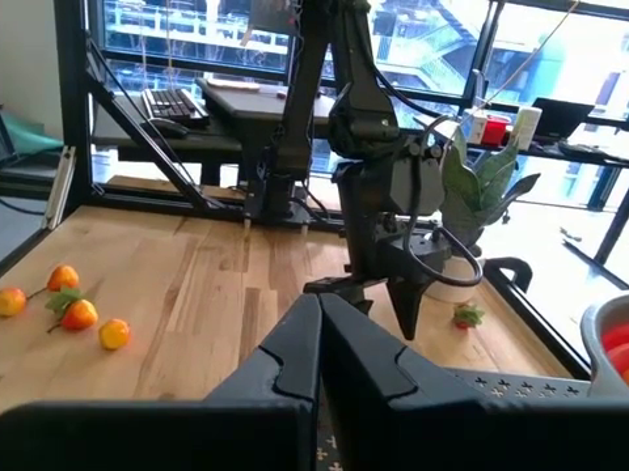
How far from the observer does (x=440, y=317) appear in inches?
23.95

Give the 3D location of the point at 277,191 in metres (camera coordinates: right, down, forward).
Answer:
(-0.071, -0.081, 0.778)

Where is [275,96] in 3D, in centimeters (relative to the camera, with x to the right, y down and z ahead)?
(-12.3, -43.3, 130.4)

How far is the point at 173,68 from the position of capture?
134.32 inches

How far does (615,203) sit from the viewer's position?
390.4 centimetres

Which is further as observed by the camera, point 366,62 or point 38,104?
point 38,104

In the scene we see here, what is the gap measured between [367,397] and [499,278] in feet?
2.367

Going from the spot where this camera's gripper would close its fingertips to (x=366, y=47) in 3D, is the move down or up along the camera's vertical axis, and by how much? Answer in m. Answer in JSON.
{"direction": "up", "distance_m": 0.239}

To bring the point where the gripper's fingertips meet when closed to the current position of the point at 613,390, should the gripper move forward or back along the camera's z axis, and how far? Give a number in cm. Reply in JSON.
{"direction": "forward", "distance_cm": 6.5}

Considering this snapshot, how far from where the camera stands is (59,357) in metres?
0.412

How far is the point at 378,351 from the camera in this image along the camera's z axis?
73 millimetres

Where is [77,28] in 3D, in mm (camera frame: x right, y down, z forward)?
(-367, -321, 621)

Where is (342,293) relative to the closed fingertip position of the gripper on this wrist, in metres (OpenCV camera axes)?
(0.025, 0.040, 0.317)

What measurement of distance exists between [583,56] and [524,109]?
189.4 centimetres

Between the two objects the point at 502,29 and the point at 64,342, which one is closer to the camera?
the point at 64,342

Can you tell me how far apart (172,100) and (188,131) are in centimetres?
28.1

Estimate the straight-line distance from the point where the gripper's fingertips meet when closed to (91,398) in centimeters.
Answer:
36.4

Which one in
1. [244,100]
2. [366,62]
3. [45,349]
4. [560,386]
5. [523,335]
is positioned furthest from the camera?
[244,100]

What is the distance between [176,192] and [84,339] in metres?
0.429

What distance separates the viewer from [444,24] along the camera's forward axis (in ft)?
11.585

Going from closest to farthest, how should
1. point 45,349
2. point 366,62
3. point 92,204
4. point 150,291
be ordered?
point 45,349 → point 366,62 → point 150,291 → point 92,204

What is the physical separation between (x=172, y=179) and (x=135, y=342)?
372 millimetres

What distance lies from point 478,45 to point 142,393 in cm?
395.0

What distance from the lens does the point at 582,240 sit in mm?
3435

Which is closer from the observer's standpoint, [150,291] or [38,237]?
[150,291]

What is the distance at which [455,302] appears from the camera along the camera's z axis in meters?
0.650

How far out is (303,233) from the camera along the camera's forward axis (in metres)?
0.789
